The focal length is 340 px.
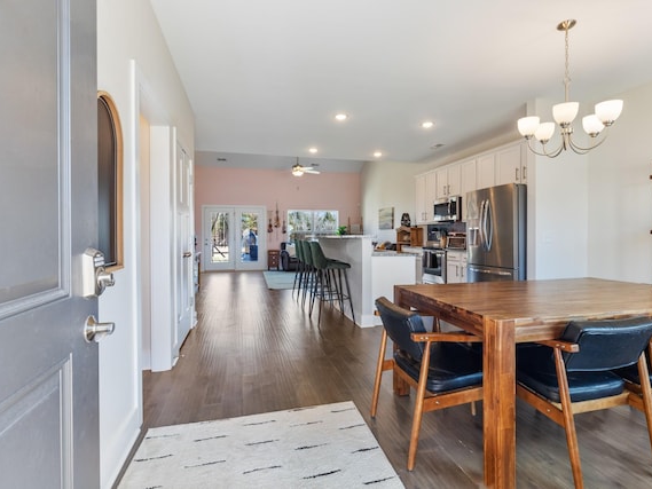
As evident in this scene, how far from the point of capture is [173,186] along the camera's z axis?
2.86 m

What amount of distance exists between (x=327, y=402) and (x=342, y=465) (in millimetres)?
593

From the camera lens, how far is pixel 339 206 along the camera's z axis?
11.3m

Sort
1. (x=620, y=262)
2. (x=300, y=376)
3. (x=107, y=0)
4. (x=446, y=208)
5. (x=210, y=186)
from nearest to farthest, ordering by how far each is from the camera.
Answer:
(x=107, y=0) < (x=300, y=376) < (x=620, y=262) < (x=446, y=208) < (x=210, y=186)

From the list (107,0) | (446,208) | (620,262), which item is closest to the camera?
(107,0)

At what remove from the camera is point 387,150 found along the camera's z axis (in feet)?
19.2

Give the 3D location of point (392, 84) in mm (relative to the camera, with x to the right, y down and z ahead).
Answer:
(644, -1551, 3294)

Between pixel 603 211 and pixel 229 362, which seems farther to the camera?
pixel 603 211

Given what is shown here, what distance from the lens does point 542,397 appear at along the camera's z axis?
5.12 ft

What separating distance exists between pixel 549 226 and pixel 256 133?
13.0ft

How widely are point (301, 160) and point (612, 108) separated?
8641 millimetres

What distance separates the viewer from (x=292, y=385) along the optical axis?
2.48m

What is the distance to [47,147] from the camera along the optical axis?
25.5 inches

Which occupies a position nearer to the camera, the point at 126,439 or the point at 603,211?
the point at 126,439

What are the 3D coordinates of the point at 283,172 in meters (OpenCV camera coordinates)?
(-1.34, -2.28, 10.76)

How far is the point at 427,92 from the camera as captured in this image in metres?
3.48

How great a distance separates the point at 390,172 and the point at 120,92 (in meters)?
7.93

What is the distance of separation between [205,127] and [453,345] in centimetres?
413

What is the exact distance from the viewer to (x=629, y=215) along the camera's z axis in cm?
348

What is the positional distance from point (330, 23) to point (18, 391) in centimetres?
256

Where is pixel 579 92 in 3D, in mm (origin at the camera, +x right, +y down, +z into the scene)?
(2637, -1586, 3542)

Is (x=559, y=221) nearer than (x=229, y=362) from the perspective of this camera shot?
No

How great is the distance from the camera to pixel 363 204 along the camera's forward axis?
11.0 meters
